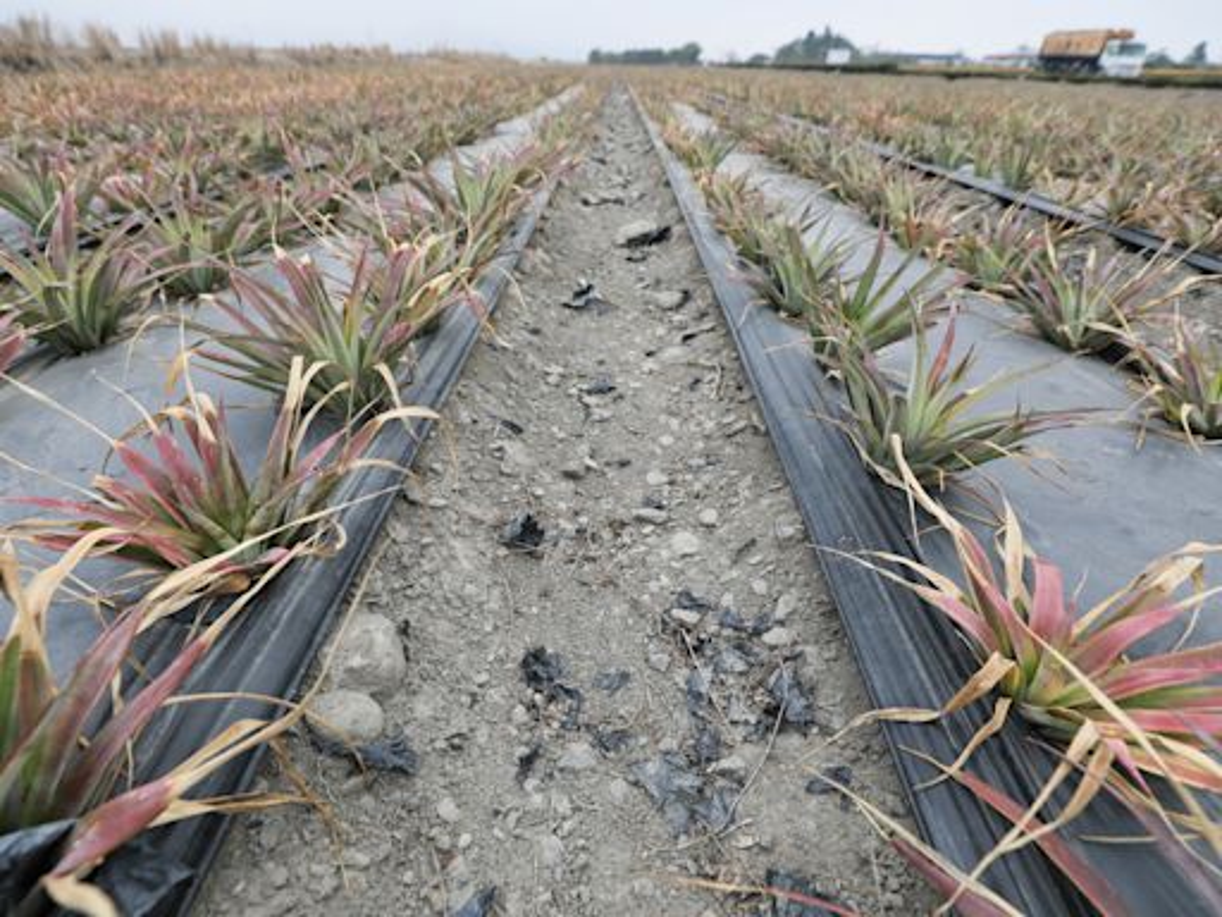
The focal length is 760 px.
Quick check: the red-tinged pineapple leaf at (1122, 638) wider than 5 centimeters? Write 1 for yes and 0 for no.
0
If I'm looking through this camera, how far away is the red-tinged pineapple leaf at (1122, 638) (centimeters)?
69 centimeters
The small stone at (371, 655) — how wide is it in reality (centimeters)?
7 centimeters
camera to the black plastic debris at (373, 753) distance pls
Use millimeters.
780 millimeters
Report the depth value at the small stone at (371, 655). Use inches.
33 inches
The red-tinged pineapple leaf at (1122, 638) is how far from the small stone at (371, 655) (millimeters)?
744 millimeters
